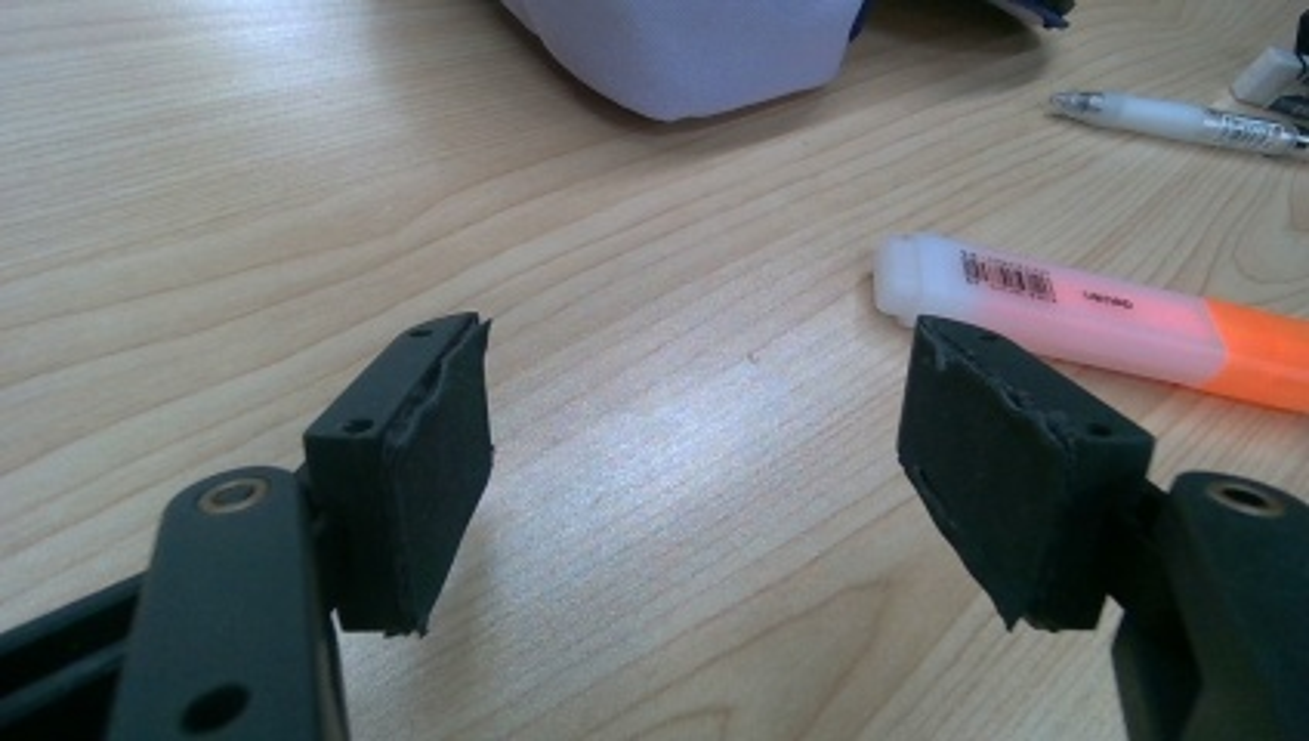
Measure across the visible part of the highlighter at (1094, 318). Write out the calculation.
Real size ≈ 2.2 cm
Opposite edges: (1085, 362), (1104, 278)
Size in the image = √((1104 − 1085)² + (362 − 278)²) = 86 px
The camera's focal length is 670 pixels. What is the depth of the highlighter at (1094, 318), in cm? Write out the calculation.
Depth = focal length × real size / size in the image = 670 × 2.2 / 86 = 17.1 cm
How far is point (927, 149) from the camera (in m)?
0.210
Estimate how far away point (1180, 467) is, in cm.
15.5
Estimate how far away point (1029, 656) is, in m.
0.124
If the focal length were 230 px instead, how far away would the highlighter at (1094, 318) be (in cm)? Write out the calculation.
Depth = focal length × real size / size in the image = 230 × 2.2 / 86 = 5.9 cm
